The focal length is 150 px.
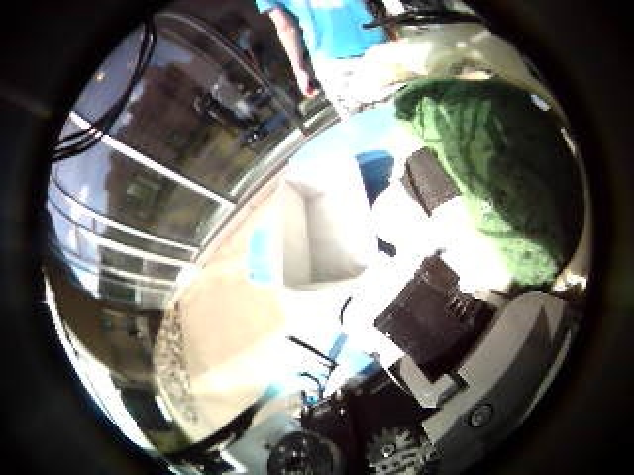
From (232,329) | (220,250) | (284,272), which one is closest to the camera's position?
(284,272)

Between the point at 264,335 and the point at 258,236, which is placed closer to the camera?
the point at 258,236

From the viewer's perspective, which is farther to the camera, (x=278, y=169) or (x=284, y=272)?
(x=278, y=169)

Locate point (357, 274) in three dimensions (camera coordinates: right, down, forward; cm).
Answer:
(12.3, 11.6, 41.7)

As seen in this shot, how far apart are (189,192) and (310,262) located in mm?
1940

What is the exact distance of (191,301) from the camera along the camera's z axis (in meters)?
2.26

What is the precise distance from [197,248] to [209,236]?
336mm

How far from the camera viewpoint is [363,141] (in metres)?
0.54

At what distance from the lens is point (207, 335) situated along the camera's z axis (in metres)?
1.80

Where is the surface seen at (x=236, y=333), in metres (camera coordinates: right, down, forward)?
(-0.986, 1.252, 1.528)

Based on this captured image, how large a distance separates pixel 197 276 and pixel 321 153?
10.104 feet

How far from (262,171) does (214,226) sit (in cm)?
103.0

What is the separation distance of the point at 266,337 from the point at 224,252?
136.5 cm

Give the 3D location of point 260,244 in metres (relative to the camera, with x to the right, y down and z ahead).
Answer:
(-0.411, 0.078, 1.089)

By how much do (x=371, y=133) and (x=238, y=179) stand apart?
6.356ft

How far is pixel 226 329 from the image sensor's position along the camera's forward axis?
5.327ft

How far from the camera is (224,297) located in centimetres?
178.0

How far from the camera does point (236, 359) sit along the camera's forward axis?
1425 mm

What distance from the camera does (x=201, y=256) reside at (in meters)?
2.10

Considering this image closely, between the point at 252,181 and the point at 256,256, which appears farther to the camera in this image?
the point at 252,181

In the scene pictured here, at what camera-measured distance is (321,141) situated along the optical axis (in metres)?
0.66

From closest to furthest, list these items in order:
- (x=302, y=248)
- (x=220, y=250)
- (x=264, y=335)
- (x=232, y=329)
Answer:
(x=302, y=248) < (x=264, y=335) < (x=232, y=329) < (x=220, y=250)

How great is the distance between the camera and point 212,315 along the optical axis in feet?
5.98
